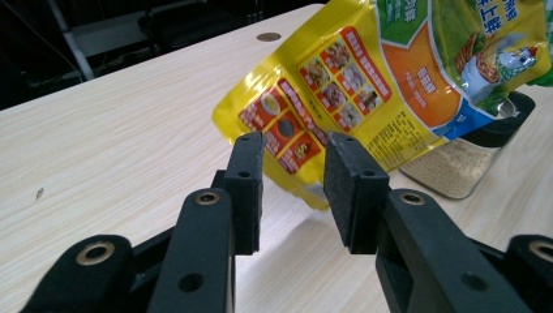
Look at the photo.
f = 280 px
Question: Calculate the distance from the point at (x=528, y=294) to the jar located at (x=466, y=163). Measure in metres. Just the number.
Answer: 0.202

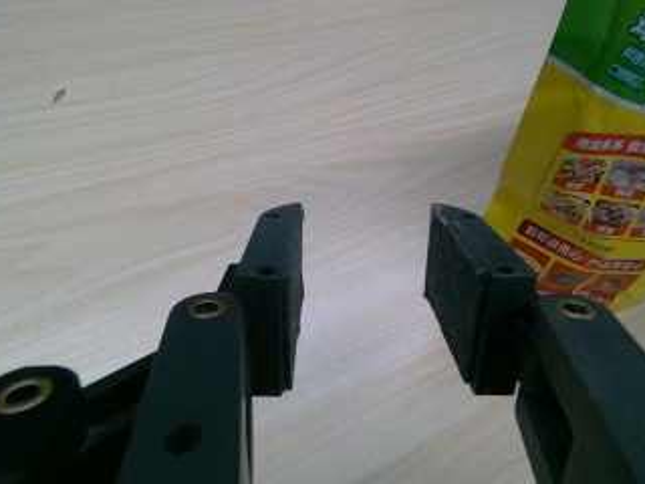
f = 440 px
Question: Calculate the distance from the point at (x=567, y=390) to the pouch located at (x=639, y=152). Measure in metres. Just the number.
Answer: 0.119

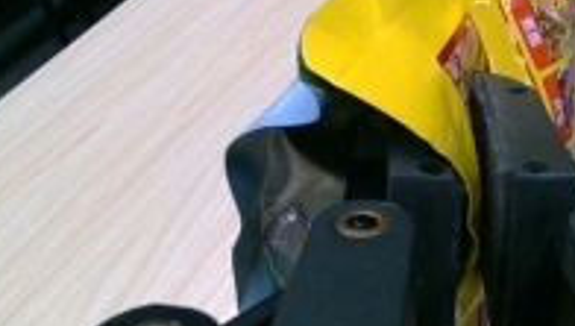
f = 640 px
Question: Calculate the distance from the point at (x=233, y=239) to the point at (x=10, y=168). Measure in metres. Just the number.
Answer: 0.204

